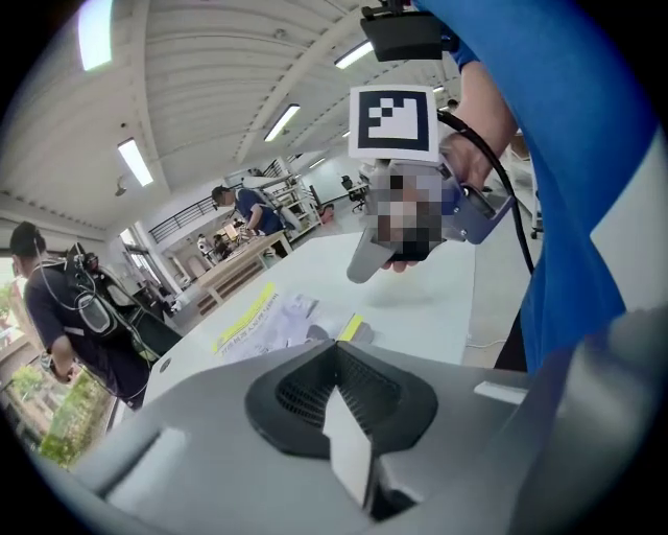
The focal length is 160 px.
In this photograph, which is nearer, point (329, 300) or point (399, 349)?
point (399, 349)

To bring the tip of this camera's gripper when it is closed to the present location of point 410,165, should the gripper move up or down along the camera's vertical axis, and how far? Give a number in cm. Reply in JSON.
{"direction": "up", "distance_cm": 12.5}

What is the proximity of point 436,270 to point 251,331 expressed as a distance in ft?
1.06

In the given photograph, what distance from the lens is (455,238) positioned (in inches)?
4.78

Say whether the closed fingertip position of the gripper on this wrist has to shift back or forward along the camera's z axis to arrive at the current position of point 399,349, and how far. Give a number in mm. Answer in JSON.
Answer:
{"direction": "forward", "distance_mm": 35}

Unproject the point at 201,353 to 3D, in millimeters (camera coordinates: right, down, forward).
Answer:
(-300, 202, 271)

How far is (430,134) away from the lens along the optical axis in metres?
0.07

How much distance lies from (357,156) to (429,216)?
73mm

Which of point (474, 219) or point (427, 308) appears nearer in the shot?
point (474, 219)

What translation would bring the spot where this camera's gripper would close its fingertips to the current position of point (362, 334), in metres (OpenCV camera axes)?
(0.024, 0.023, 0.053)

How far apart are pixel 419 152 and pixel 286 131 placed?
13.423 ft

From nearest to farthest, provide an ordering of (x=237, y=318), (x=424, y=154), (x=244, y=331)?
1. (x=424, y=154)
2. (x=244, y=331)
3. (x=237, y=318)

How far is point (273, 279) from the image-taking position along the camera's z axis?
1.554 ft

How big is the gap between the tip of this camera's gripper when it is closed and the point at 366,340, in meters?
0.07

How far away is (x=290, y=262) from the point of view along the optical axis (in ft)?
1.79

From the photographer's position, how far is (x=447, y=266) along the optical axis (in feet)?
0.69

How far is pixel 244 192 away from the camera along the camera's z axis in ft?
5.21

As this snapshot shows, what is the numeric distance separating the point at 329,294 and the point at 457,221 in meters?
0.23

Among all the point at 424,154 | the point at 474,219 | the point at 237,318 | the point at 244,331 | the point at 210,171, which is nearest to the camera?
the point at 424,154

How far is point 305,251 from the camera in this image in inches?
23.04

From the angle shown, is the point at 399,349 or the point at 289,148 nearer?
the point at 399,349

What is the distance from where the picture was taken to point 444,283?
189mm

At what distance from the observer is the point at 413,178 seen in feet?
0.33

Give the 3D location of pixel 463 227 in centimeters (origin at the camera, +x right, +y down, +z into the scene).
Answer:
(11.0, -3.2, 10.8)

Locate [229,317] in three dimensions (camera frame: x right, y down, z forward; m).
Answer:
(-0.284, 0.142, 0.376)

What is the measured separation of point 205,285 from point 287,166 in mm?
4601

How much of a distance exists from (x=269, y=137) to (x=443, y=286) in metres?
3.90
